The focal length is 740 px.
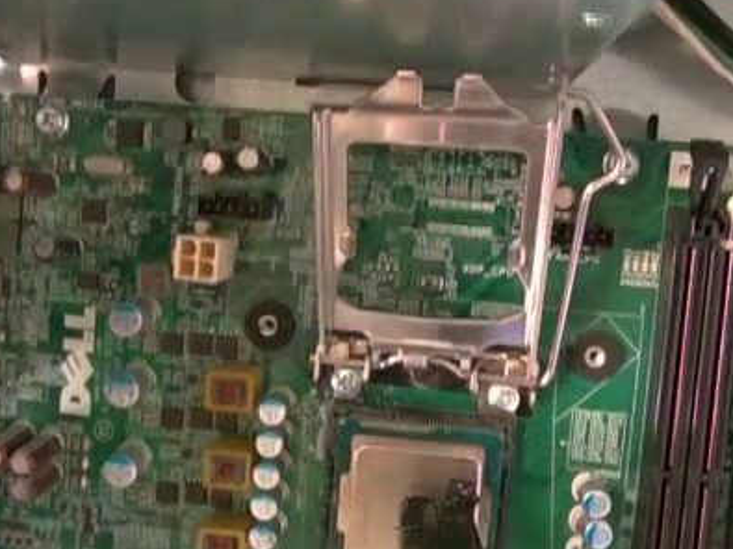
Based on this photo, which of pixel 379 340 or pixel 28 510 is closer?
pixel 379 340

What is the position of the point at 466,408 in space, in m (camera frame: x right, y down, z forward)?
(0.023, 0.031, 0.171)

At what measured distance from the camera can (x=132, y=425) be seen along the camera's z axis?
0.594 ft

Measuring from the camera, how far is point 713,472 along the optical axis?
160 mm

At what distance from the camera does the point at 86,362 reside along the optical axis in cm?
18.1

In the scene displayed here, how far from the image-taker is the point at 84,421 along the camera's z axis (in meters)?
0.18

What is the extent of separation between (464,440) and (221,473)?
5.6 centimetres

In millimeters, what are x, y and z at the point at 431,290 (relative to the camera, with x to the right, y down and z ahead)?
(15, 3, 169)

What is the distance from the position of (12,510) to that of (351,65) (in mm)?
137

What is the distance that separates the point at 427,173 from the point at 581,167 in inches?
1.36

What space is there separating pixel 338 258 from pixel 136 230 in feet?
0.17

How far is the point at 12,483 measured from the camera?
175 mm

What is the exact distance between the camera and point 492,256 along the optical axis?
0.546 ft

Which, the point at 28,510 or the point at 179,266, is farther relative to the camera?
the point at 28,510

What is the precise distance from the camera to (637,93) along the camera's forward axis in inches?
6.59

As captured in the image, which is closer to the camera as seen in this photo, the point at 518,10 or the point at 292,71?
the point at 518,10

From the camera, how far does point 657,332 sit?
16.2cm
